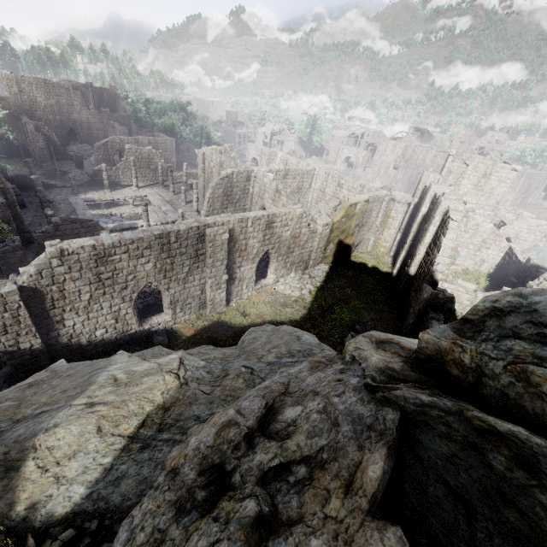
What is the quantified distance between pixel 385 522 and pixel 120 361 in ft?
16.7

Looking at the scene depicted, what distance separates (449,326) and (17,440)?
5.36 meters

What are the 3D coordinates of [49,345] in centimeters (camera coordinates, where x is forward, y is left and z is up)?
(1291, 1059, -341)

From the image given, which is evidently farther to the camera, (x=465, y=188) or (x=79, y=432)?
(x=465, y=188)

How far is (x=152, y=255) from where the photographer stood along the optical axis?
14.0 meters

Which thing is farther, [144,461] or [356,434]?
[144,461]

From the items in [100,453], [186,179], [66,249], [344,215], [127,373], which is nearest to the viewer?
[100,453]

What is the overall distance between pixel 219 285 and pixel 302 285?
23.7 ft

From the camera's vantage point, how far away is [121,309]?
14.5m

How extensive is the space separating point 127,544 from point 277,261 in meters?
19.5

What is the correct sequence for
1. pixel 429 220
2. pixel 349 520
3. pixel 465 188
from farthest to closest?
pixel 465 188, pixel 429 220, pixel 349 520

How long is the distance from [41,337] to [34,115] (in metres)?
61.5

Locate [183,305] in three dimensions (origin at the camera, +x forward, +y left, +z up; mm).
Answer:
(17188, 5667, -2014)

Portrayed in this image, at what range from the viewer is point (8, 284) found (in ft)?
35.9

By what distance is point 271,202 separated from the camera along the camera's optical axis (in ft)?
86.4

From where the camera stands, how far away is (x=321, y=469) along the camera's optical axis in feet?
7.12

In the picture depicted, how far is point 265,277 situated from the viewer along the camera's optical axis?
23.5 metres

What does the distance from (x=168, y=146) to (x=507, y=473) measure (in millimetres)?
58709

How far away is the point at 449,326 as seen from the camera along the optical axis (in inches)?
105

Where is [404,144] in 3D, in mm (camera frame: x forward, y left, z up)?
(61844, -29666, 29086)

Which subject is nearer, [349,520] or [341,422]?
[349,520]

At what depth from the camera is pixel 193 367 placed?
4.88m

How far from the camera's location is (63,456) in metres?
3.33
